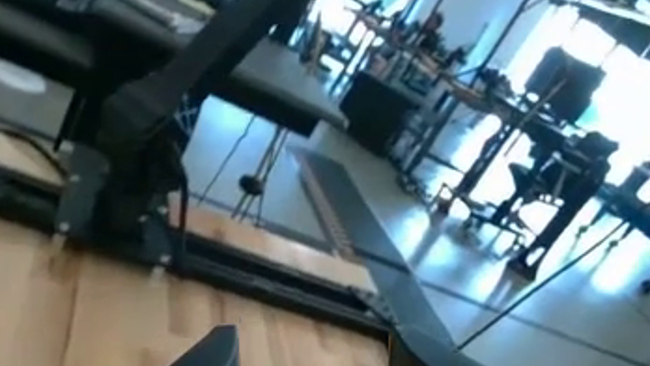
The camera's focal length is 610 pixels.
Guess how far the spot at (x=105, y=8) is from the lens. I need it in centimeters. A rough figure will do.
Looks like 93 centimeters.
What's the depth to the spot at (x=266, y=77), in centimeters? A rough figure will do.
The depth is 105 centimeters.
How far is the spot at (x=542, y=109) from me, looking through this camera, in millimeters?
4504 millimeters, roughly.
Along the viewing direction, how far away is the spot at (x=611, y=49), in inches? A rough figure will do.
About 204 inches from the camera.
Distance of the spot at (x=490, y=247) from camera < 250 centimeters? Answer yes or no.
No.
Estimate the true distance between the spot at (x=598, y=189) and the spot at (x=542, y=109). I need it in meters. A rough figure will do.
Approximately 0.71 meters.
